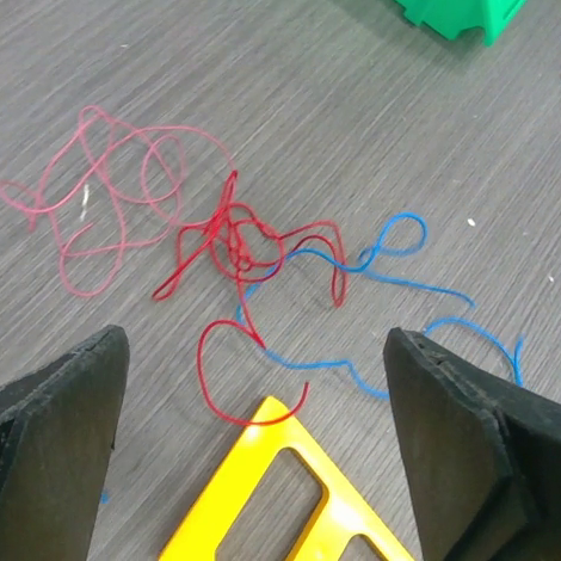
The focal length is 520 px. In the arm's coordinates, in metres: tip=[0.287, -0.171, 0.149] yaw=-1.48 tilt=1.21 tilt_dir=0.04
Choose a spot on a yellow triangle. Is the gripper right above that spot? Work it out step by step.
Yellow triangle: at (343, 519)
Going straight down, the gripper lands at: (236, 393)
Error right in the picture ≈ 0.053 m
Error up in the picture ≈ -0.063 m
Picture right, in the arm's axes = (cos(yaw), sin(yaw)) = (cos(-1.48), sin(-1.48)) = (0.091, -0.996)
Picture up, in the arm's axes = (-sin(yaw), cos(yaw)) = (0.996, 0.091)
Move = error right × picture right + error up × picture up = 0.053 × (0.091, -0.996) + (-0.063) × (0.996, 0.091) = (-0.058, -0.059) m
New position = tip + move = (0.287, -0.171) + (-0.058, -0.059) = (0.229, -0.230) m
Distance to move = √((-0.058)² + (-0.059)²) = 0.083 m
Lined up (within 0.02 m)? 0.083 ≥ 0.02, so no
